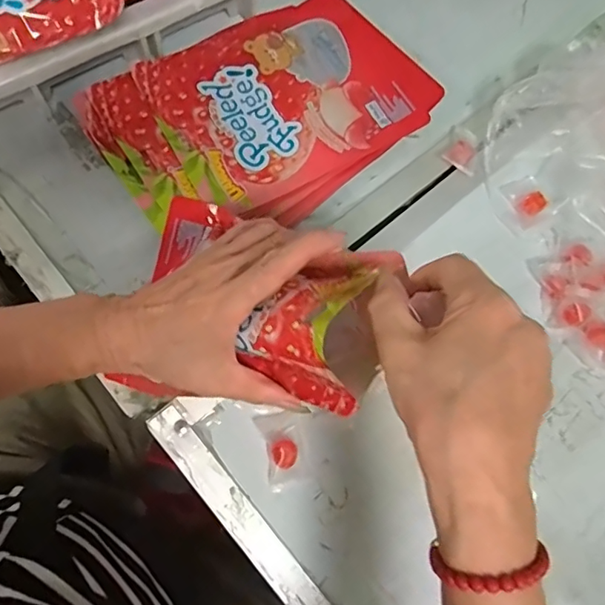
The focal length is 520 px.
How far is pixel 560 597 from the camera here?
398 millimetres

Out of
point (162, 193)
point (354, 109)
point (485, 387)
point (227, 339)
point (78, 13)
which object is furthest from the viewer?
point (354, 109)

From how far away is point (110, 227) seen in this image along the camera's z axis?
0.42m

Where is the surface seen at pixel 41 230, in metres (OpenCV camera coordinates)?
(-0.208, -0.057, 0.416)

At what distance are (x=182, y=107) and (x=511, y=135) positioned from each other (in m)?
0.30

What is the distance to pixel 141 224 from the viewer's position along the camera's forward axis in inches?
16.70

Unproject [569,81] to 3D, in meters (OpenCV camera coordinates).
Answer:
(0.221, -0.183, 0.431)

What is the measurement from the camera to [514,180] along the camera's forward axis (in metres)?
0.48

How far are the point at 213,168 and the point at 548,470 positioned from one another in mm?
369

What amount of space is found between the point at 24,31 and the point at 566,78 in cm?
42.3

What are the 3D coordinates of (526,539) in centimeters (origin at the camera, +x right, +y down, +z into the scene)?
(8.6, 9.1, 20.1)

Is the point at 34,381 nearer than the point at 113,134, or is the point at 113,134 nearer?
the point at 34,381

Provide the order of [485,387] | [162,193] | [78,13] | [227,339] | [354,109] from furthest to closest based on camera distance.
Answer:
[354,109], [162,193], [78,13], [227,339], [485,387]

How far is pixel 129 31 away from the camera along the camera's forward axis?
15.98 inches

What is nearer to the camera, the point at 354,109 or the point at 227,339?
the point at 227,339

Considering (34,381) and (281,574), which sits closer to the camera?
(34,381)

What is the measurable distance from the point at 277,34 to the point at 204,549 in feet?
1.65

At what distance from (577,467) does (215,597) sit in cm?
35.3

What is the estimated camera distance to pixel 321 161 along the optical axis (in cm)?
44.1

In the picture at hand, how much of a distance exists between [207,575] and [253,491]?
0.634 feet

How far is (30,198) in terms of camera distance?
0.42 m

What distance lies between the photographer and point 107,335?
29.3 cm

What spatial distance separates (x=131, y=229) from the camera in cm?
42.5
